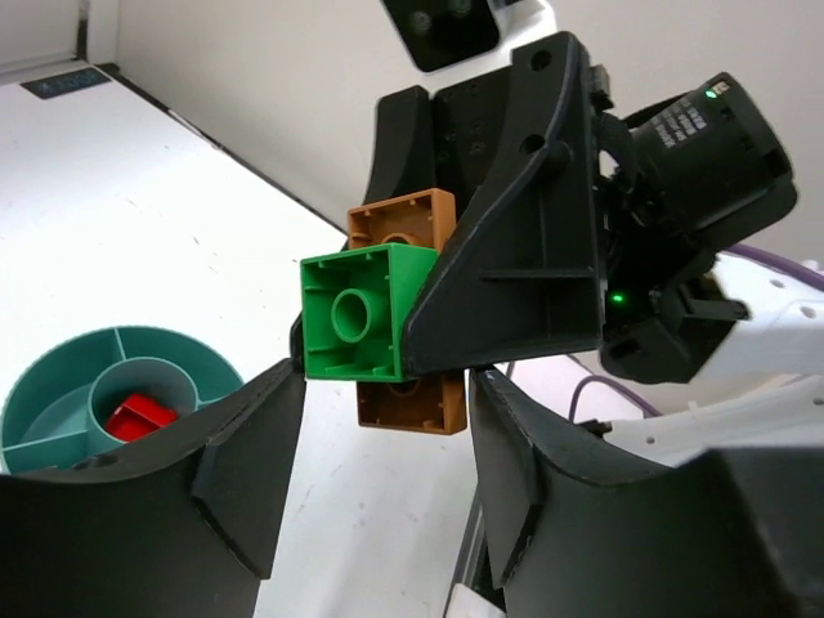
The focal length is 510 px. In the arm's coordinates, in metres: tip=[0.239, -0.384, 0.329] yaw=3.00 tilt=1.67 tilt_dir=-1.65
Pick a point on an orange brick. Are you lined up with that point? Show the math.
Orange brick: at (401, 218)
Spot straight below the gripper: (384, 370)
Gap right in the image: about -0.013 m, ignoring height (the point only appears right of the landing spot because of the viewpoint)
Gap up in the image: about 0.024 m
Image right, in the arm's axes = (cos(yaw), sin(yaw)) = (cos(3.00), sin(3.00)) = (-0.990, 0.141)
Image up, in the arm's axes = (-sin(yaw), cos(yaw)) = (-0.141, -0.990)
Move = gap right * image right + gap up * image up = -0.013 * (-0.990, 0.141) + 0.024 * (-0.141, -0.990) = (0.009, -0.026) m
Goal = tip + move = (0.239, -0.384) + (0.009, -0.026) = (0.248, -0.410) m
Length of the move = sqrt(0.009^2 + (-0.026)^2) = 0.028 m
Lined up (within 0.02 m)? 0.028 >= 0.02, so no
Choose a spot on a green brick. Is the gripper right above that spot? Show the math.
Green brick: at (350, 314)
Spot straight below the gripper: (384, 370)
Gap right in the image: about -0.019 m
Gap up in the image: about -0.003 m
Image right, in the arm's axes = (cos(yaw), sin(yaw)) = (cos(3.00), sin(3.00)) = (-0.990, 0.141)
Image up, in the arm's axes = (-sin(yaw), cos(yaw)) = (-0.141, -0.990)
Move = gap right * image right + gap up * image up = -0.019 * (-0.990, 0.141) + (-0.003) * (-0.141, -0.990) = (0.019, 0.000) m
Goal = tip + move = (0.239, -0.384) + (0.019, 0.000) = (0.258, -0.384) m
Length of the move = sqrt(0.019^2 + 0.000^2) = 0.019 m
Lined up (within 0.02 m)? 0.019 < 0.02, so yes
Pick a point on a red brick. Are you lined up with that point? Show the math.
Red brick: at (139, 417)
Spot straight below the gripper: (384, 370)
Gap right in the image: about -0.072 m
Gap up in the image: about 0.095 m, ignoring height (the point only appears below the landing spot because of the viewpoint)
Image right, in the arm's axes = (cos(yaw), sin(yaw)) = (cos(3.00), sin(3.00)) = (-0.990, 0.141)
Image up, in the arm's axes = (-sin(yaw), cos(yaw)) = (-0.141, -0.990)
Move = gap right * image right + gap up * image up = -0.072 * (-0.990, 0.141) + 0.095 * (-0.141, -0.990) = (0.058, -0.104) m
Goal = tip + move = (0.239, -0.384) + (0.058, -0.104) = (0.297, -0.488) m
Length of the move = sqrt(0.058^2 + (-0.104)^2) = 0.119 m
Lined up (within 0.02 m)? 0.119 >= 0.02, so no
